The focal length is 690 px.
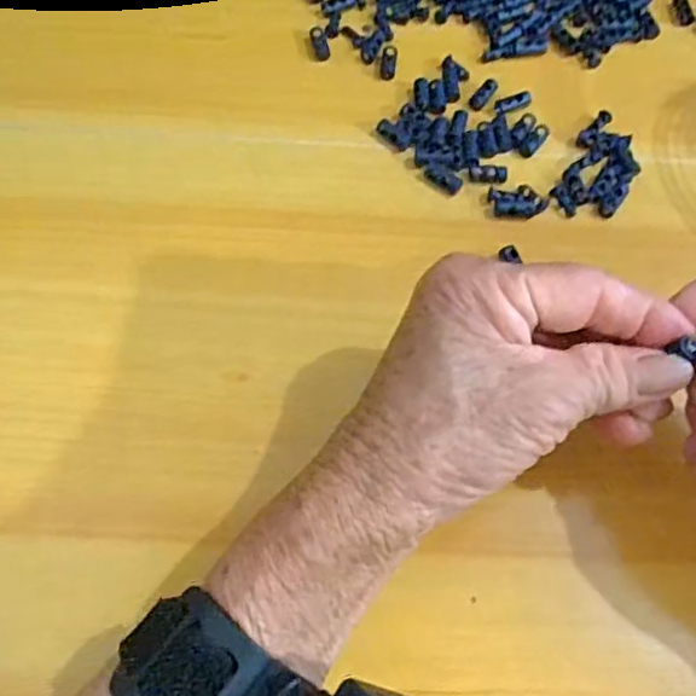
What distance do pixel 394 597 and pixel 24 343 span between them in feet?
0.596

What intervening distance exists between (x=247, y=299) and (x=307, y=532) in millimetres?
130

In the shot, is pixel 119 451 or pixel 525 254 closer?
pixel 119 451

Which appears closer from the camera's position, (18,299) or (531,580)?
(531,580)

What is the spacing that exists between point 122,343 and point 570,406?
0.182 m

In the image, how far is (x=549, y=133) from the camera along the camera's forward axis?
34.6cm

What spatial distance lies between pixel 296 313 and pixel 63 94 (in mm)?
174

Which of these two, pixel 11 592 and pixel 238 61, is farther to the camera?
pixel 238 61

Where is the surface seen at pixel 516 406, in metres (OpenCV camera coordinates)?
(0.050, 0.017, 0.204)

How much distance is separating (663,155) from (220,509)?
277mm

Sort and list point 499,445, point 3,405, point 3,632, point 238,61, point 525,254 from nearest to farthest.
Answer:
point 499,445
point 3,632
point 3,405
point 525,254
point 238,61

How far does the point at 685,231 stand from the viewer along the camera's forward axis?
0.333 metres

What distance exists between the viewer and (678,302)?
23.1 cm

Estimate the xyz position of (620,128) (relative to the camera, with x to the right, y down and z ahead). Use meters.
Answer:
(0.139, -0.112, 0.350)

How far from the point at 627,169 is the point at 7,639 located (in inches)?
13.12

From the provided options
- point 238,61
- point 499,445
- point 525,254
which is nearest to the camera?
point 499,445

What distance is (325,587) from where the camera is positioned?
20.3 cm

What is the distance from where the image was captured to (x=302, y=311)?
299 mm

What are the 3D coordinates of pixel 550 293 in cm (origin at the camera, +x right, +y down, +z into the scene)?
(6.4, -1.7, 21.8)

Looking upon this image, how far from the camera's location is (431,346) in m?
0.210

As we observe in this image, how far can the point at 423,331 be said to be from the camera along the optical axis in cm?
21.5

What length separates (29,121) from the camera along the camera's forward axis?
13.37 inches

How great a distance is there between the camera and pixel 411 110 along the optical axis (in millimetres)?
347
